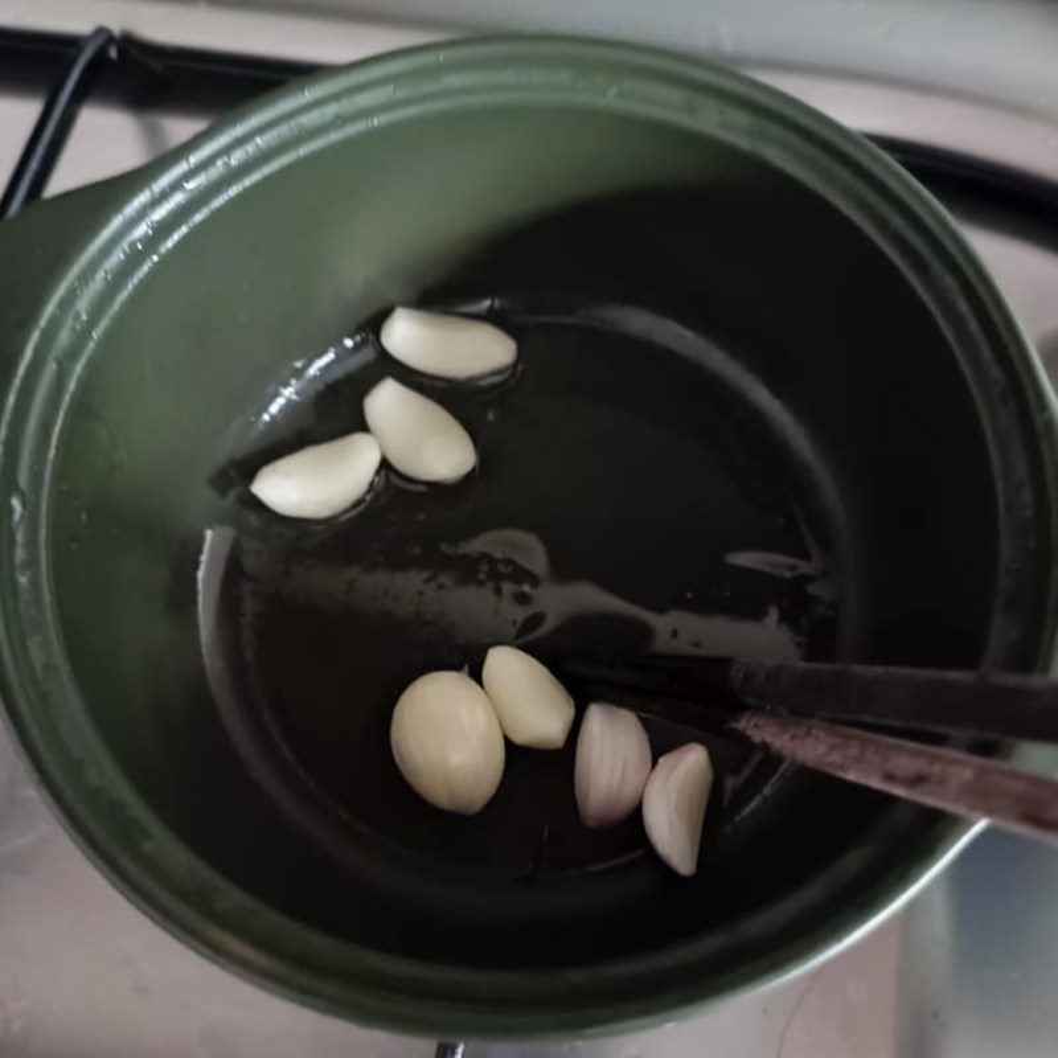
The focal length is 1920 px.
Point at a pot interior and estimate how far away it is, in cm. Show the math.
Pixel: (571, 484)
Opposite edges: (69, 656), (962, 372)
Span in the image = √((962 − 69)² + (656 − 372)²) = 937 px
Real span ≈ 16.8 cm
Depth = focal length × real span ÷ span in the image = 1920 × 16.8 ÷ 937 = 34.4 cm
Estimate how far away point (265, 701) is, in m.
0.343
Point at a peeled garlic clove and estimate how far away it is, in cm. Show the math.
Pixel: (448, 742)
Opposite edges: (427, 673), (471, 815)
Span in the image = √((471 − 427)² + (815 − 673)²) = 149 px
Real span ≈ 2.5 cm
Depth = focal length × real span ÷ span in the image = 1920 × 2.5 ÷ 149 = 32.2 cm
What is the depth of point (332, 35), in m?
0.369
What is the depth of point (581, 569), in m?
0.353
